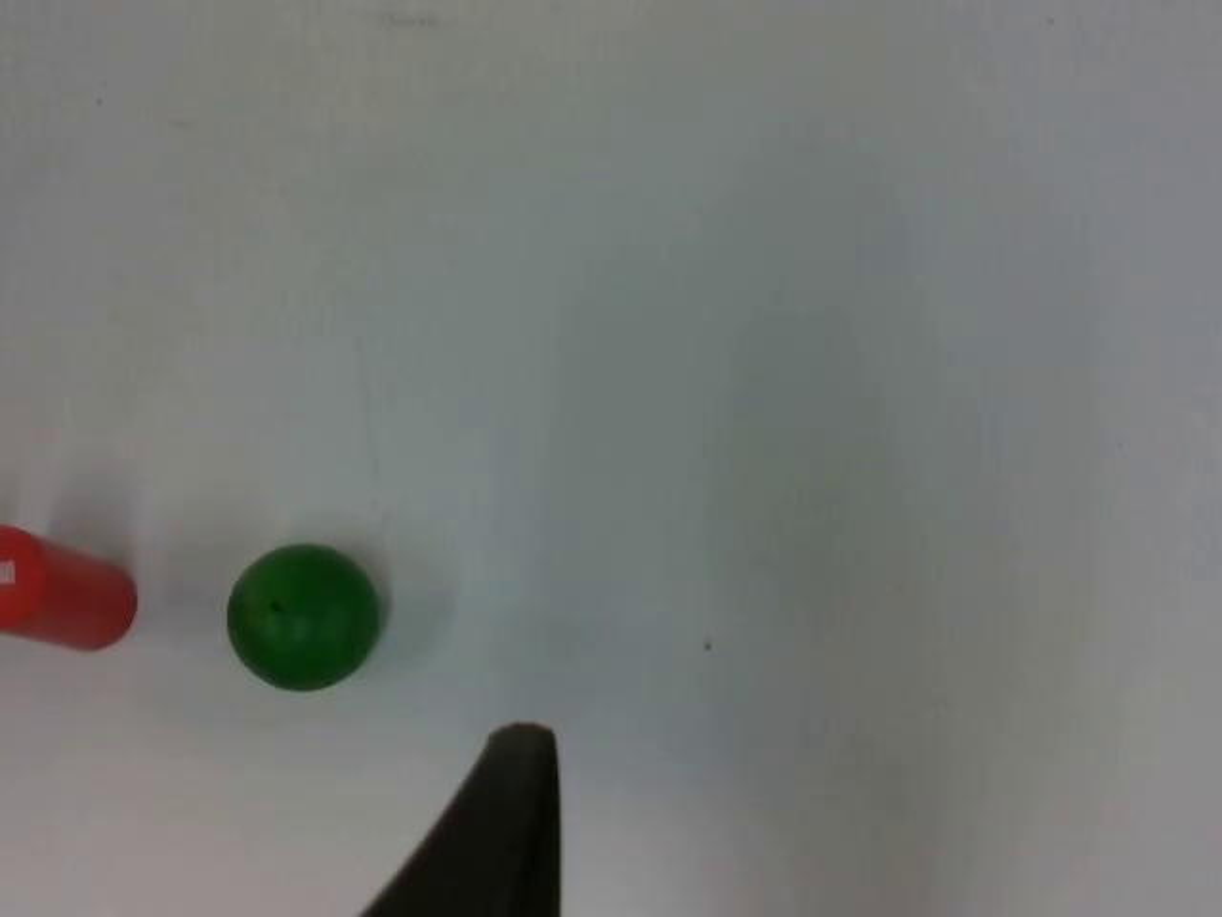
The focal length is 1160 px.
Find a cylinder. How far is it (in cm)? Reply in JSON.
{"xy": [65, 597], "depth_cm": 33.2}
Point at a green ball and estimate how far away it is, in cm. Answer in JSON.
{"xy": [302, 602], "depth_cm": 33.7}
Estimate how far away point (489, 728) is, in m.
0.362
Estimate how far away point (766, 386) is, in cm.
38.6
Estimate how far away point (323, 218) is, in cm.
40.9
